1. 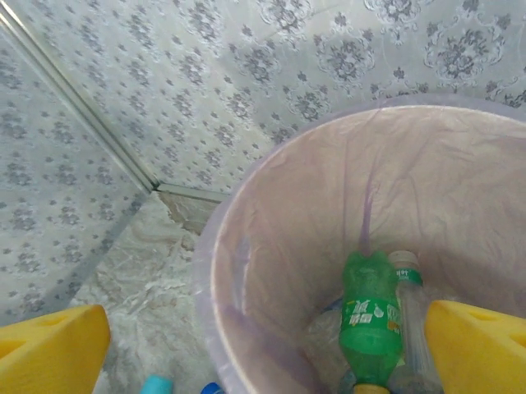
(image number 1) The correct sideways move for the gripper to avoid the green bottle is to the left.
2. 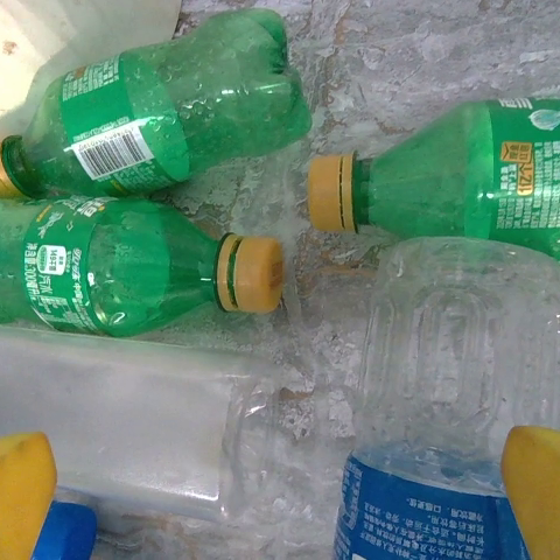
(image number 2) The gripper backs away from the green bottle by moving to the right.
